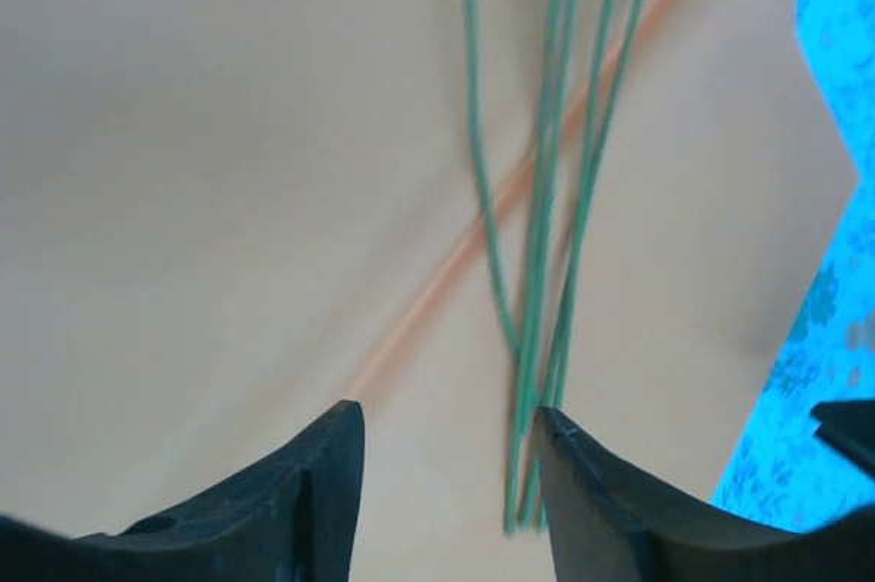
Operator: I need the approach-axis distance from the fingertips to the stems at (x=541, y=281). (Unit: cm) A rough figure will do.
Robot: 16
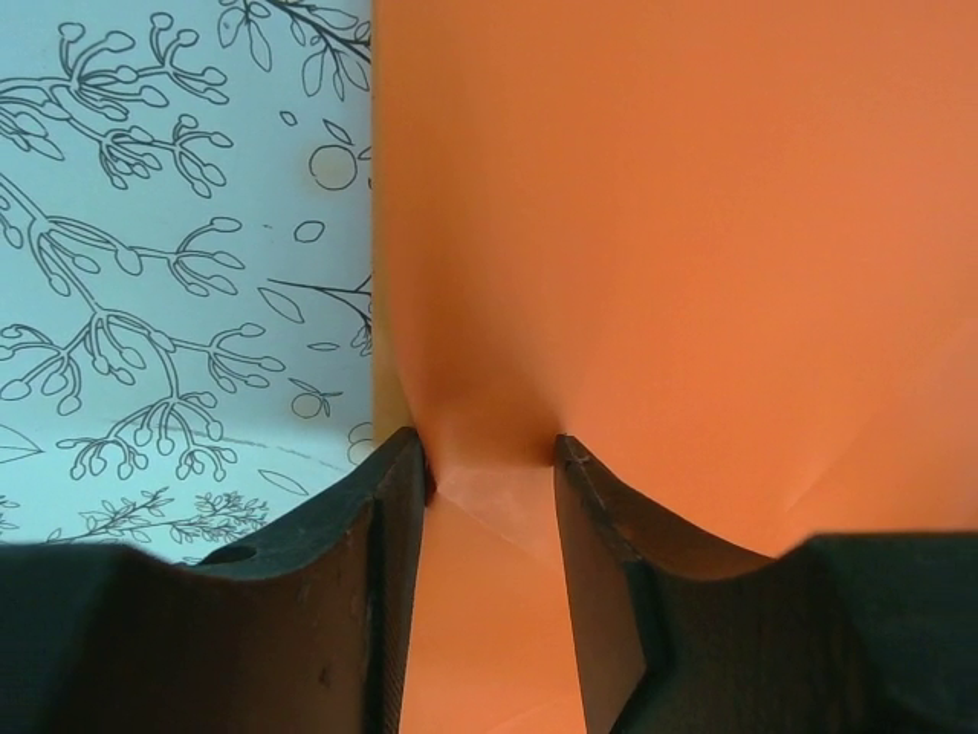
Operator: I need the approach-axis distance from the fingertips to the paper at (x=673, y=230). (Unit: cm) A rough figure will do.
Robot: 3
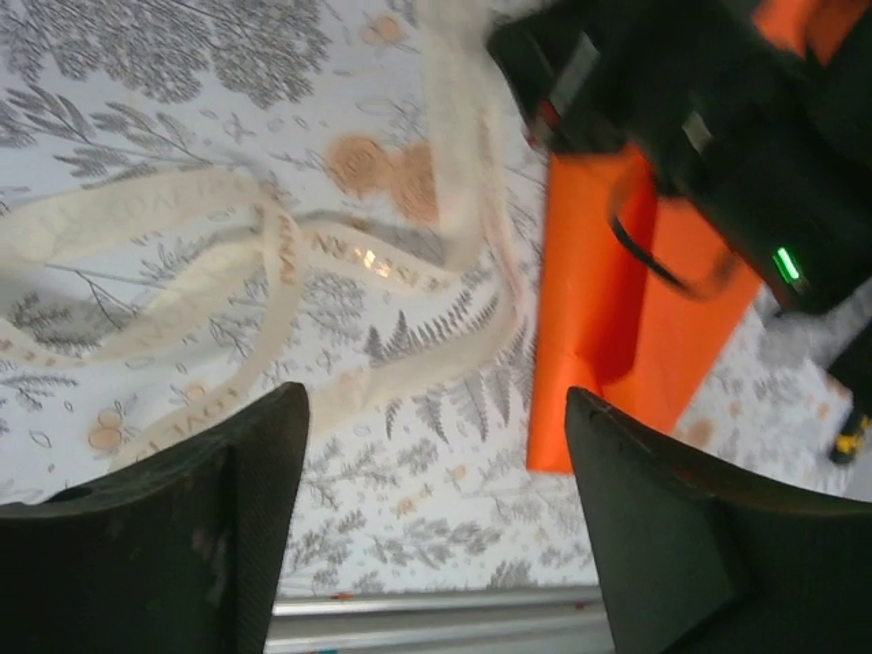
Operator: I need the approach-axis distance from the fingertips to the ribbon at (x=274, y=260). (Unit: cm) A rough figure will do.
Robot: 11
